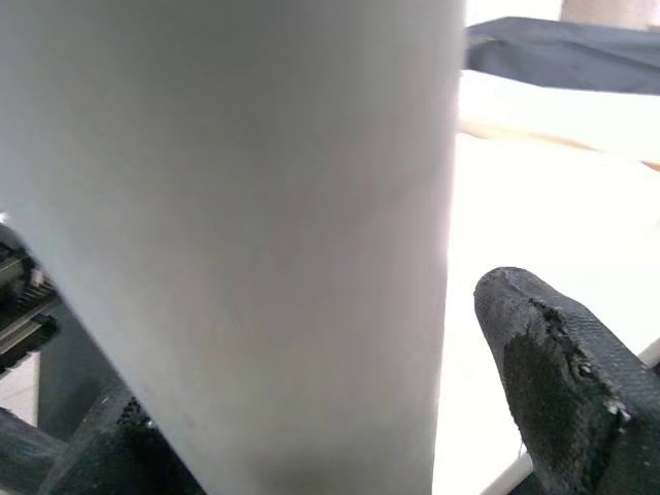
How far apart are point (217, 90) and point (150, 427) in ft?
0.160

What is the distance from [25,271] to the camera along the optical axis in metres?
0.135

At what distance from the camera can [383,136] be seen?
48 mm

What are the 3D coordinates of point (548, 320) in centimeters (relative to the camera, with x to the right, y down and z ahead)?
(3.6, 1.3, 7.0)

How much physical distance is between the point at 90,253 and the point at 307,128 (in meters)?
0.028

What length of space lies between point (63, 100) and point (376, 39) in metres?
0.031

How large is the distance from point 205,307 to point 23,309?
0.392ft

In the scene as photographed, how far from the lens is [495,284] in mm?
90

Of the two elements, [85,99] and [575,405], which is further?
[575,405]

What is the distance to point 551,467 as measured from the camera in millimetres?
63

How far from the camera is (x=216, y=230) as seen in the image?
47mm

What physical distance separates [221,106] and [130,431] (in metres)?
0.048

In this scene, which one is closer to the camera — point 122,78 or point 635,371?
point 122,78

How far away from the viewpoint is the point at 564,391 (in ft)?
0.204

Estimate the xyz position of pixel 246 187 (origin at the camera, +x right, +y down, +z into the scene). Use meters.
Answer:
(-0.009, -0.006, 0.045)

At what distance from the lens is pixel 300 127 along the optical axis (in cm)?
4.4

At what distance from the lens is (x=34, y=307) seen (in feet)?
0.448

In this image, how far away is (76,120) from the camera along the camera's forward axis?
40 millimetres

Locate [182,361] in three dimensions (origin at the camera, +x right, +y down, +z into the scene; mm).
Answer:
(-19, 15, 54)
